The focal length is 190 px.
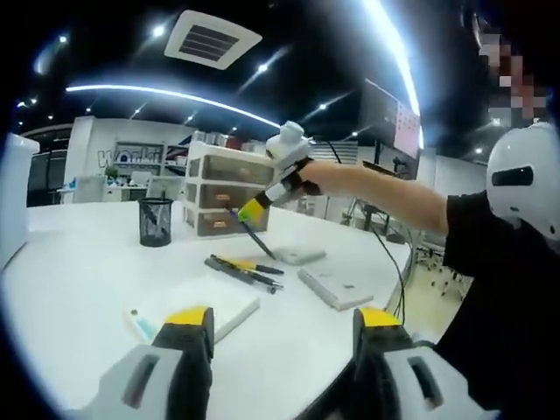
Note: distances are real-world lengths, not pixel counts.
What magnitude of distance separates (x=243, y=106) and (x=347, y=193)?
14.047 ft

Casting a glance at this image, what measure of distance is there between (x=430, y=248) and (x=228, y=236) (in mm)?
4252

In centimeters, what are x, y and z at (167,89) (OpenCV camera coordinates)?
(-219.9, -250.6, 227.5)

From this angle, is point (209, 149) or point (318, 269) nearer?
point (318, 269)

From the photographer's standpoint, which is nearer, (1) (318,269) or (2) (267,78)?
(1) (318,269)

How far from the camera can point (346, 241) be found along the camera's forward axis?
0.62m

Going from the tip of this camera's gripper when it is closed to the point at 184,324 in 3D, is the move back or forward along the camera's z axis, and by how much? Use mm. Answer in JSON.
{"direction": "back", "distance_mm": 46}

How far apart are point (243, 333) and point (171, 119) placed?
5812mm

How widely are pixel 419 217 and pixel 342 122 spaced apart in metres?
4.53

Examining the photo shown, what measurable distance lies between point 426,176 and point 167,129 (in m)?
7.17

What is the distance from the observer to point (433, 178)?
3443mm

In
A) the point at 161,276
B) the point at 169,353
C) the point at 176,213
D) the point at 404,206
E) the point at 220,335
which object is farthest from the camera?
the point at 176,213

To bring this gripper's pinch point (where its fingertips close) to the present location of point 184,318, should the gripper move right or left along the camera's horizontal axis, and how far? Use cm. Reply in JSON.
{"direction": "left", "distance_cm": 5.4}

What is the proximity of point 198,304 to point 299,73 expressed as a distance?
3.29m

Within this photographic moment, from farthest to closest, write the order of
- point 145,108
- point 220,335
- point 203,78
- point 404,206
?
point 145,108
point 203,78
point 404,206
point 220,335

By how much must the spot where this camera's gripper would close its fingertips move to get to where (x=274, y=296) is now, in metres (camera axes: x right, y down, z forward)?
(-0.011, 0.052, 0.119)

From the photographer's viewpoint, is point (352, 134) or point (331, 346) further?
point (352, 134)

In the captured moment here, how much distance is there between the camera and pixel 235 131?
528.3 cm

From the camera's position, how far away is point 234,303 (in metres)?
0.19

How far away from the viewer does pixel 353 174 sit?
30.3 cm

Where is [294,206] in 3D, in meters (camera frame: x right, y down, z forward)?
(0.249, -0.390, 4.415)

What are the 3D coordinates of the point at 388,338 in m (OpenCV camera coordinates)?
(0.046, 0.052, 0.061)

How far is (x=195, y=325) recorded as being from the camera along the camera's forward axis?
81mm

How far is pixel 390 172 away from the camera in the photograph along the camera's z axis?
104.5cm

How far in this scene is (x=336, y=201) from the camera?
5.22 m

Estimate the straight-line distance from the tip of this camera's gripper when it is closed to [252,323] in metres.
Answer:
0.09

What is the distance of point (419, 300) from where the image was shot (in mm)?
1594
